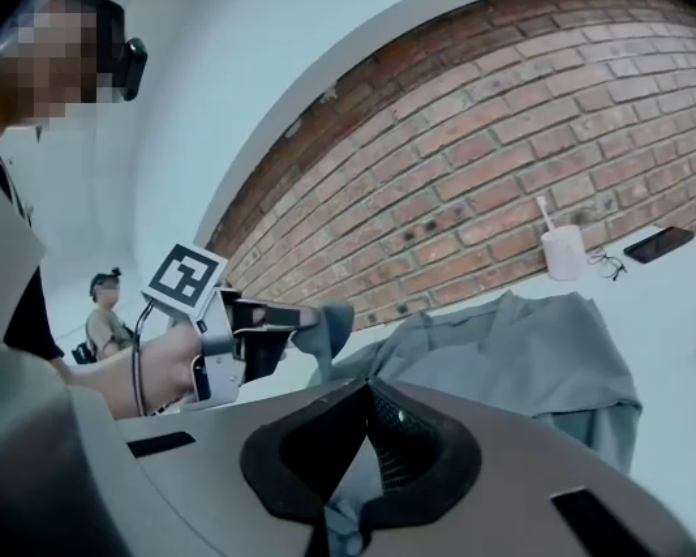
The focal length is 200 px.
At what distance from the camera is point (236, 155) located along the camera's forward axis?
0.510m

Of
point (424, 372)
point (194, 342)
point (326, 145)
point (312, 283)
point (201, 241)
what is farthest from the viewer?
point (201, 241)

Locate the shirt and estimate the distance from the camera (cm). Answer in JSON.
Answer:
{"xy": [528, 356], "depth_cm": 19.7}

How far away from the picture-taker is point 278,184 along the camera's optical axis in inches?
25.09

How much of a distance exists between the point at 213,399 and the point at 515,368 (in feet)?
1.167

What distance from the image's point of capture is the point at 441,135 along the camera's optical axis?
0.366 meters

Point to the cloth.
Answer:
(339, 506)

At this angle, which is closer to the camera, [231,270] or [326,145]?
[326,145]

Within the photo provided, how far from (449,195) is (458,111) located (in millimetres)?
203

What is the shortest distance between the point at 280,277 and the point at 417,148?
2.099 feet

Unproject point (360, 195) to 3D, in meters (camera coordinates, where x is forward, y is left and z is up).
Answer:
(0.510, -0.031, 0.227)

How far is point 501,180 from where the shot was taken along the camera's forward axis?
335 mm

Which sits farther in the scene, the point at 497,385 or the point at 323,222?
the point at 323,222

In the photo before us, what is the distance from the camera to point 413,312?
53.6 cm

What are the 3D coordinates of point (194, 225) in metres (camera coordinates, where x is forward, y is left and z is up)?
(0.759, 0.686, 0.239)

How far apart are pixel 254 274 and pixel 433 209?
76.7 centimetres

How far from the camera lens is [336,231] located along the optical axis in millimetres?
581

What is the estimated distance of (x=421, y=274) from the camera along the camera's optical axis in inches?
19.44

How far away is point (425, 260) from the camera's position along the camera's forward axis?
0.478 meters
